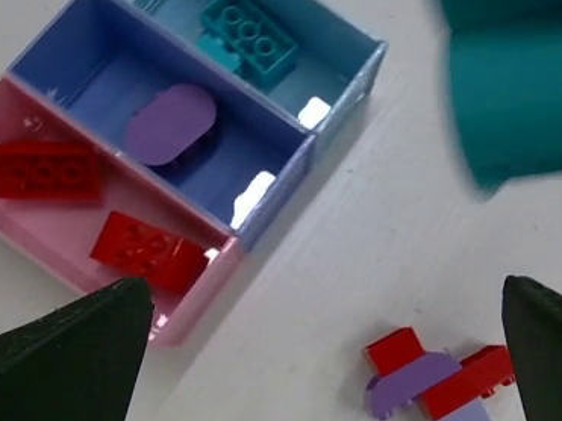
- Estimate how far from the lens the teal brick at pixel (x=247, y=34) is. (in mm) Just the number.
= 422
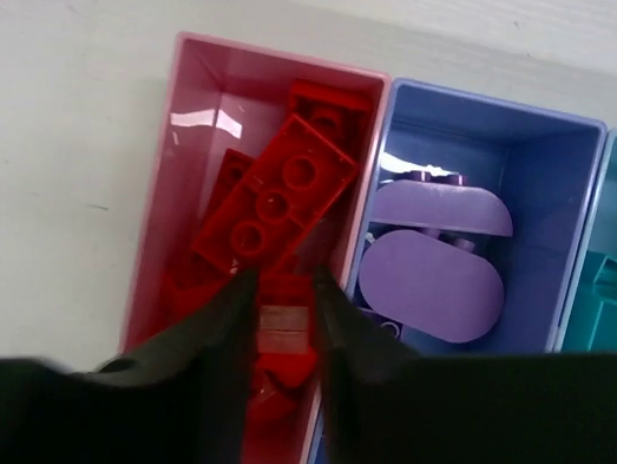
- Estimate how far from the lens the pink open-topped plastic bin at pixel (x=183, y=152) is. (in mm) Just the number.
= 181
